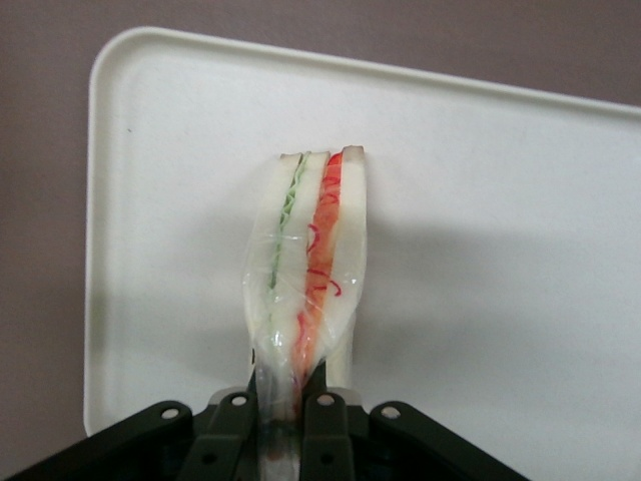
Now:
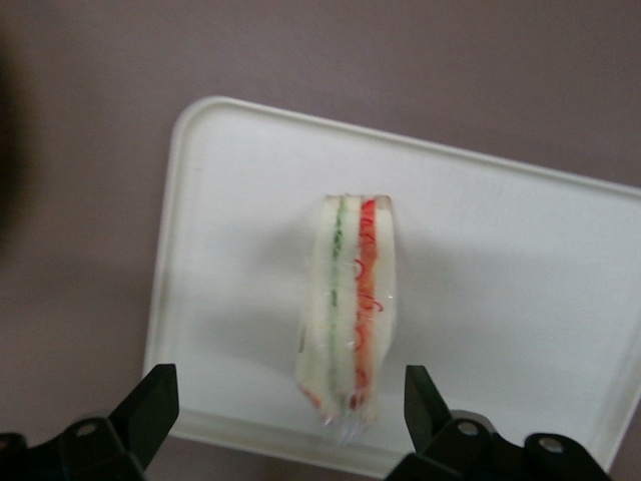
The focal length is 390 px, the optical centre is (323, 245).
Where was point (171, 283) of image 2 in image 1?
[109, 278]
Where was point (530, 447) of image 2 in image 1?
on the gripper
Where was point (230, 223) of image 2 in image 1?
[176, 198]
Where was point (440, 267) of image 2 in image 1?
[449, 239]
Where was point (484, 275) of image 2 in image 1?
[506, 246]
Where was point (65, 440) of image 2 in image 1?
on the gripper
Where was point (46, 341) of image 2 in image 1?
out of view
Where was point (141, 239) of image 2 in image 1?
[67, 226]
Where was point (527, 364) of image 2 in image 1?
[565, 357]
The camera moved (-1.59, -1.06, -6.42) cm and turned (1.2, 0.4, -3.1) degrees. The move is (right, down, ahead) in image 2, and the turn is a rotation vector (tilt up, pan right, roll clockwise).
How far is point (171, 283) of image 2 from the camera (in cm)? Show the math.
Same point in image 1: (109, 278)
Lens distortion: small
Without the rotation = (109, 278) rotated by (-1.2, -0.4, 3.1) degrees = (103, 275)
Disparity in x = 103 - 171 = -68 px
Pixels from centre = 103 - 323 = -220 px
Depth = (focal length * move right - pixels from centre * move ahead) / disparity = (390 * (-1.59) - (-220) * (-6.42)) / (-68) = (-620.1 - 1412.4) / (-68) = -2032.5 / (-68) = 29.9 cm
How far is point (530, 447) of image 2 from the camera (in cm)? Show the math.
Same point in image 1: it moves with the camera, so can't triangulate
Depth by eye ~ 9.6 cm
